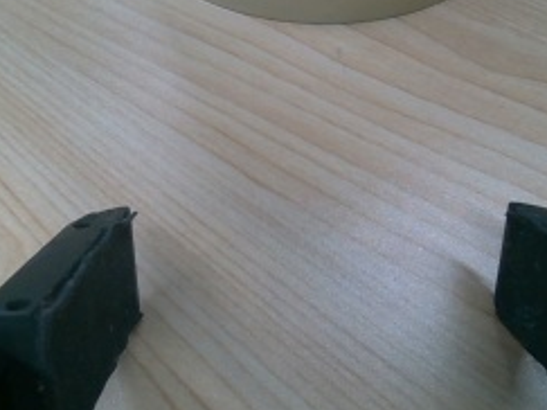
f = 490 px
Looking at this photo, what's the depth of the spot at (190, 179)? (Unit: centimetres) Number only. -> 11.8
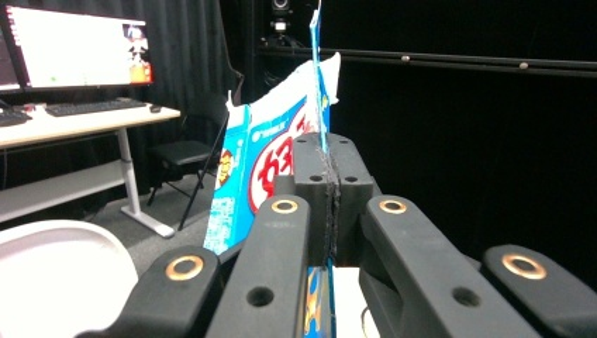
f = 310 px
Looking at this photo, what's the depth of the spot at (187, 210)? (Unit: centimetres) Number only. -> 193.5
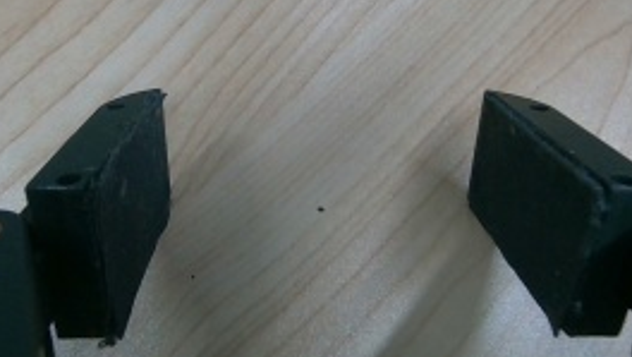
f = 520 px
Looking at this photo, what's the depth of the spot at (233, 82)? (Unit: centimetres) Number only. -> 11.4
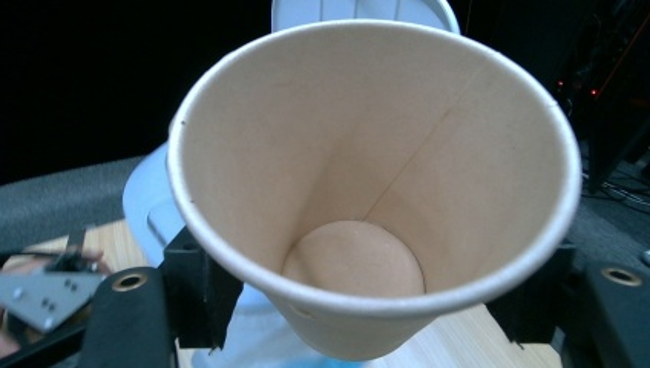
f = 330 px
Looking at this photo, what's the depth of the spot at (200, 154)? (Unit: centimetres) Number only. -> 7.0
